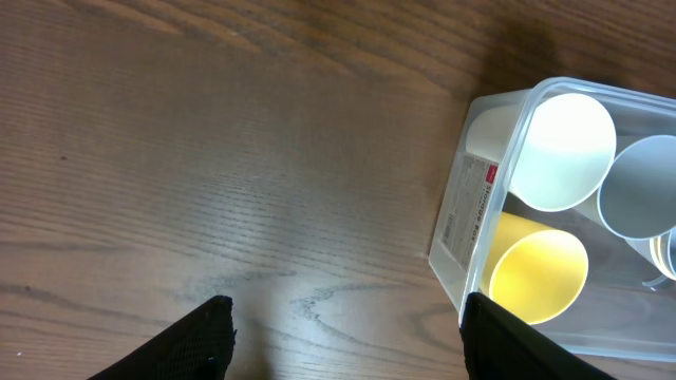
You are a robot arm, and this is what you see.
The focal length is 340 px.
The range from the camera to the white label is 257 millimetres.
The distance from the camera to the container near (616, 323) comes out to 383 millimetres.
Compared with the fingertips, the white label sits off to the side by 100 millimetres right.
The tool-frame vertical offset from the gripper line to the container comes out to 231 millimetres down.
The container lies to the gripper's right.
